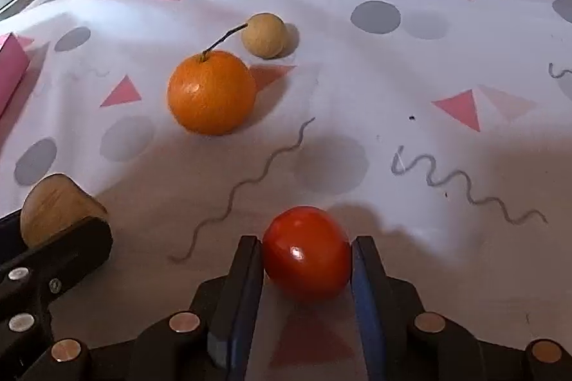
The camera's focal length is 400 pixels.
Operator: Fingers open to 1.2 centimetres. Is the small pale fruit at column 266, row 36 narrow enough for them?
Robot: No
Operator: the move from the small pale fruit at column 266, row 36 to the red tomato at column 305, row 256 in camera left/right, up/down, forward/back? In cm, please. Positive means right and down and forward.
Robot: 2.1, 8.9, -9.6
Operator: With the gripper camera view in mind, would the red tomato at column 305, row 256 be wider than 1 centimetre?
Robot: Yes
